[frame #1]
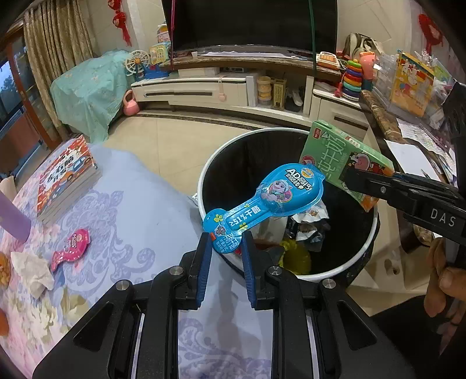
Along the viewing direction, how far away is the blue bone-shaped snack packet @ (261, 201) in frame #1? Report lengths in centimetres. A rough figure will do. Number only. 12
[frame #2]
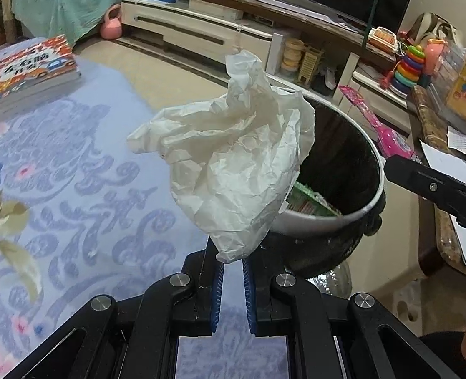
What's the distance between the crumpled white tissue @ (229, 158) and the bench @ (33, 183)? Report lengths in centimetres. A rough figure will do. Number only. 22
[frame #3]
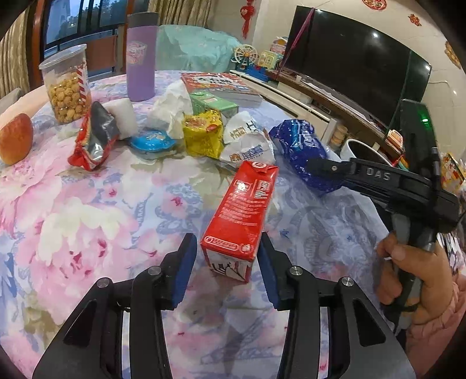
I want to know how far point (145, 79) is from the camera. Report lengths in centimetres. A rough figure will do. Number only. 28
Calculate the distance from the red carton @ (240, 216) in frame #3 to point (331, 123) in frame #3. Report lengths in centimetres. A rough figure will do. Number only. 128
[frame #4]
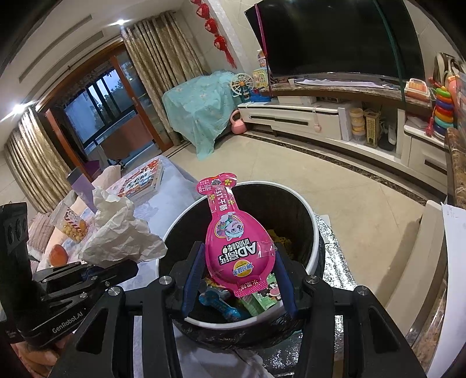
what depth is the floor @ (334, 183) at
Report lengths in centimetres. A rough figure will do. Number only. 86
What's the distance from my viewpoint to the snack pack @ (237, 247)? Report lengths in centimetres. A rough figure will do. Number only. 11
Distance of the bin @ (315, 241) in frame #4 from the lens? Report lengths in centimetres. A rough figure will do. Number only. 15
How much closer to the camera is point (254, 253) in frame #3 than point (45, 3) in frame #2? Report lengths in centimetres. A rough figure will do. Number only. 90
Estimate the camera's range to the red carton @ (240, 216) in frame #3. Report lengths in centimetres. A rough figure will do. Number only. 11
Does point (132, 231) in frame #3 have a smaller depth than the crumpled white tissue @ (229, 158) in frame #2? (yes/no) no
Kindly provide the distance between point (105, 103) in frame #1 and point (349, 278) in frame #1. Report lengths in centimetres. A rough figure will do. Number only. 183
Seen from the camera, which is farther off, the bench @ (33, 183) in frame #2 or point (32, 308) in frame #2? bench @ (33, 183) in frame #2
